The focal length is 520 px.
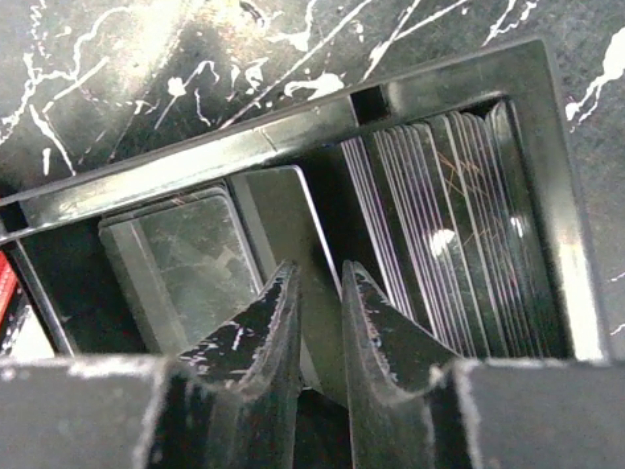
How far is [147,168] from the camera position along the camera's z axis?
0.127 m

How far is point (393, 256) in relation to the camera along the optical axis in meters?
0.162

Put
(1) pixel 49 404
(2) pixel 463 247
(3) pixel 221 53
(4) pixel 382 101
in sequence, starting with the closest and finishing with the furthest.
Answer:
(1) pixel 49 404 < (4) pixel 382 101 < (2) pixel 463 247 < (3) pixel 221 53

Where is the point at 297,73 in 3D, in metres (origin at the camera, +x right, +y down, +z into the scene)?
(-0.005, -0.056, 0.178)

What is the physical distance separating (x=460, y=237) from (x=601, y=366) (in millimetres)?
123

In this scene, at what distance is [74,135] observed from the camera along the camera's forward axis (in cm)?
20.2

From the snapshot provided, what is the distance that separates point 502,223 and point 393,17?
2.99 inches

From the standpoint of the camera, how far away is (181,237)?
0.649 ft

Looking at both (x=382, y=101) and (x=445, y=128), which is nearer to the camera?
(x=382, y=101)

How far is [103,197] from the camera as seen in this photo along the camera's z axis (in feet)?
0.437

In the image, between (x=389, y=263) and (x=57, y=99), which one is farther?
(x=57, y=99)

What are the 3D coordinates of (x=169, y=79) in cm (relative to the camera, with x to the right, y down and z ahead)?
(-5.2, -5.7, 18.7)

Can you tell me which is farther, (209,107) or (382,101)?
(209,107)

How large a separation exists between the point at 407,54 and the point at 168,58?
85 mm

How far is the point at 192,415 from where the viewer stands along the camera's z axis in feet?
0.148

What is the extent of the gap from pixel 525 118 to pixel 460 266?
5.9 centimetres

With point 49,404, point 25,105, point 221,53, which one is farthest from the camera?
point 25,105

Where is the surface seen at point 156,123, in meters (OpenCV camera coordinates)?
(-0.058, -0.042, 0.194)

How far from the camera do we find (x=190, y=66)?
184mm

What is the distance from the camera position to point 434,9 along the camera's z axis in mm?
162

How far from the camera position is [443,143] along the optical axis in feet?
0.479

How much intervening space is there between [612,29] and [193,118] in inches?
5.65
